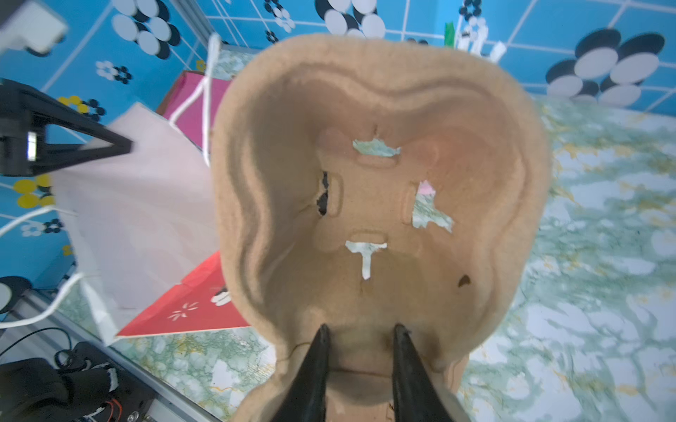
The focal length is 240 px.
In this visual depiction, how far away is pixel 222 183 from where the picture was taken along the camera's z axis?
0.228 ft

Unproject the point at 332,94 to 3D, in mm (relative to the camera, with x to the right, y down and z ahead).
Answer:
(-6, -33, 74)

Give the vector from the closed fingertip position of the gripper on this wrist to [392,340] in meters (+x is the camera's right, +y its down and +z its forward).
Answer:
(0.016, 0.000, -0.001)

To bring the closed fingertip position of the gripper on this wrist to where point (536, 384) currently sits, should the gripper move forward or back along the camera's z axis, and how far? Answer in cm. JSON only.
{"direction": "forward", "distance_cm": 23.2}

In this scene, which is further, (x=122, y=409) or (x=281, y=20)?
(x=281, y=20)

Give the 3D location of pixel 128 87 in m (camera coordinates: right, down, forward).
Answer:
(-0.563, -0.280, 0.592)

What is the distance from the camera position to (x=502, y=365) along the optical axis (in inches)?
13.39

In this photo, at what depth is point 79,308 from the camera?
18.24 inches

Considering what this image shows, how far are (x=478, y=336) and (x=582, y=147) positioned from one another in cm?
53.6

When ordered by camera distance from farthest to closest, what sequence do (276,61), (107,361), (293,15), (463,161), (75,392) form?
(293,15) > (107,361) > (75,392) > (463,161) > (276,61)

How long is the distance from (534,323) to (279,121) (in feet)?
1.47

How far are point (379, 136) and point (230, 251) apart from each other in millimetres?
64

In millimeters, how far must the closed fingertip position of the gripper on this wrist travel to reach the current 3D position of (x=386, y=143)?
77

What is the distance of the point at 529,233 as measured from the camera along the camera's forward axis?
71 mm

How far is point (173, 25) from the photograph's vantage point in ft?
2.10

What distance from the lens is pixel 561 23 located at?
0.39 meters

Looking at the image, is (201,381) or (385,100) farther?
(201,381)

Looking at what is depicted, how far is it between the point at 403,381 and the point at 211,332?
0.46m

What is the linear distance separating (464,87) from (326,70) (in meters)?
0.04

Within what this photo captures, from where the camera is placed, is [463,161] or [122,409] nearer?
[463,161]

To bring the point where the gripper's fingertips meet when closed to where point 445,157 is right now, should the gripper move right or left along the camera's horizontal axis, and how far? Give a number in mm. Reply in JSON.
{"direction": "right", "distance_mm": 39}

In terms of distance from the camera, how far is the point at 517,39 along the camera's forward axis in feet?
1.43

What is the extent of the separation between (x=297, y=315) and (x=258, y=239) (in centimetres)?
3.6

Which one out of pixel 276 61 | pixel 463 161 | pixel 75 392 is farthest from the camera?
pixel 75 392

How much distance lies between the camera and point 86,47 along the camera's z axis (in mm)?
510

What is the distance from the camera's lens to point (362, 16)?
50.5 centimetres

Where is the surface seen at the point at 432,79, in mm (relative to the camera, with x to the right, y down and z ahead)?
(22, -32, 64)
